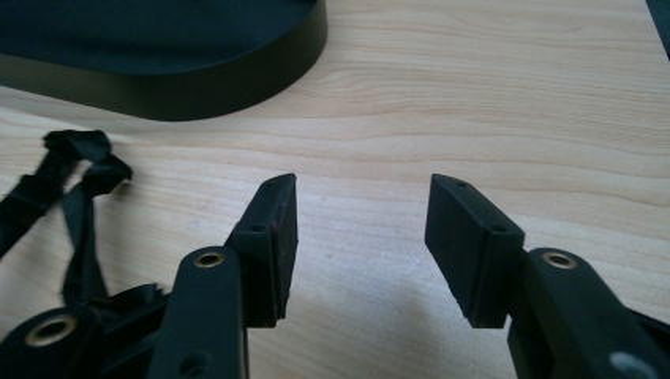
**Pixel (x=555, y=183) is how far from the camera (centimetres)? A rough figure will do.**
14 cm

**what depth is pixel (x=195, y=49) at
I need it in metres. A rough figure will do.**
0.22 m

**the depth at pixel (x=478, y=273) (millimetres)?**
73 mm

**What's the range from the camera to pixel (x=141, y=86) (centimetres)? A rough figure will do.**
16 cm

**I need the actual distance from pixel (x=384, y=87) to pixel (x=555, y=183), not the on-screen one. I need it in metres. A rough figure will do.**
0.09 m

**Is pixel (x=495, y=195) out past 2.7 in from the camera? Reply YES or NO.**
YES

